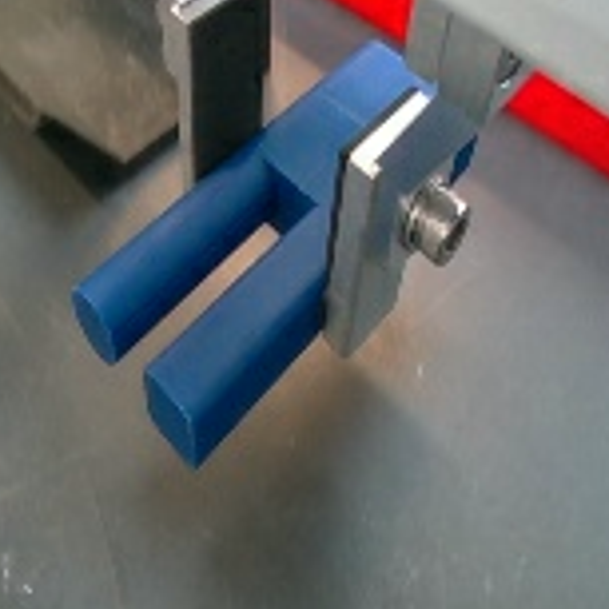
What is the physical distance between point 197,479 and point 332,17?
186mm

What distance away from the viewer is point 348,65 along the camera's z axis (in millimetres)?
181

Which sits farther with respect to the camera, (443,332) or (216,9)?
(443,332)

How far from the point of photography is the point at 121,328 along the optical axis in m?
0.13

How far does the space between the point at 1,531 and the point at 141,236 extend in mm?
75

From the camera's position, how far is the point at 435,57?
0.12 metres

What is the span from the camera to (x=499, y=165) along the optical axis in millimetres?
244

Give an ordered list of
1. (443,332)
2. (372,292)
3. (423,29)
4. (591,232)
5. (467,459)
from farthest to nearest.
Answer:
(591,232), (443,332), (467,459), (372,292), (423,29)

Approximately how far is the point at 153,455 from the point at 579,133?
178 millimetres

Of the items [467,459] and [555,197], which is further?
[555,197]

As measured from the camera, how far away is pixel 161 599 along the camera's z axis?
0.502ft

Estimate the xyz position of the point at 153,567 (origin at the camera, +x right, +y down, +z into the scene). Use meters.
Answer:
(-0.040, 0.052, 0.157)

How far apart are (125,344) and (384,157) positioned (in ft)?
0.21

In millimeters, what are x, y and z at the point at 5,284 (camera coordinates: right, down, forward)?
(-102, -5, 205)

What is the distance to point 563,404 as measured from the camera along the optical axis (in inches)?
7.48

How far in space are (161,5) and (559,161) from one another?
166mm

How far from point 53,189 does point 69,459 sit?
92 mm

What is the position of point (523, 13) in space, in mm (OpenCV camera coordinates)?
(23, -23, 70)

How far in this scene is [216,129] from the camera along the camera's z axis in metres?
0.15

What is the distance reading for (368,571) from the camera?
0.16 metres

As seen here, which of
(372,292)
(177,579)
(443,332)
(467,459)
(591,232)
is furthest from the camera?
(591,232)

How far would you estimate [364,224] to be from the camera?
12.1cm

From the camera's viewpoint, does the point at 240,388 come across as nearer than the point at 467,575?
Yes
